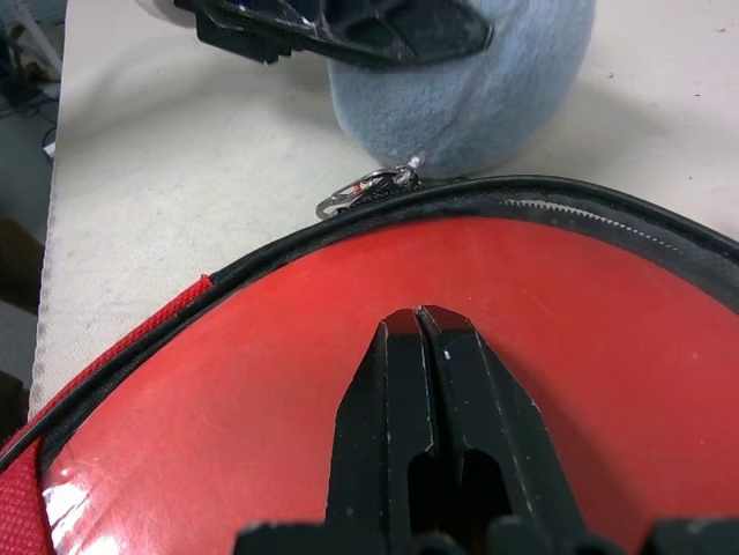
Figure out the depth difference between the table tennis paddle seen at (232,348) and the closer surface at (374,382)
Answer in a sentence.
Depth difference is 4.0 centimetres.
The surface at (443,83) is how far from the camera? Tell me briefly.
Roughly 12.3 centimetres from the viewpoint.
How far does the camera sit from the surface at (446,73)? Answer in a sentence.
I'd estimate 12.2 centimetres.
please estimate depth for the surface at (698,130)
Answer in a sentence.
The surface at (698,130) sits about 15.9 centimetres away.
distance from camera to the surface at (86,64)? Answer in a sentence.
I'd say 25.6 centimetres.
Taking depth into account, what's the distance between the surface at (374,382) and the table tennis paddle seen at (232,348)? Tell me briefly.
Approximately 5.3 centimetres.
